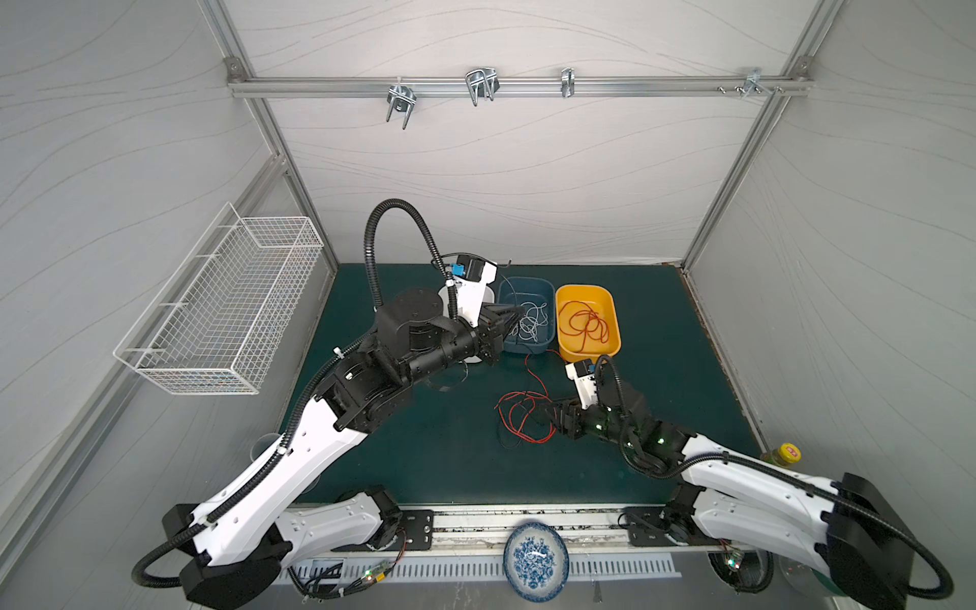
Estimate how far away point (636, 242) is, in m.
1.20
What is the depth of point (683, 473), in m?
0.57
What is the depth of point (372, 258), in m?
0.38
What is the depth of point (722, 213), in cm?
108.8
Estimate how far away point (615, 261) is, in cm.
127.0
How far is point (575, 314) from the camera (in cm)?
110.1
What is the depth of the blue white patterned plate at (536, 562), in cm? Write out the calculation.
Edge pixels: (503, 562), (570, 562)
Real span ≈ 12.3 cm
Apparent span = 570 - 503 = 67 px
Focal length ≈ 370 px
Depth = focal length * real span / apparent span = 370 * 12.3 / 67 = 67.9 cm
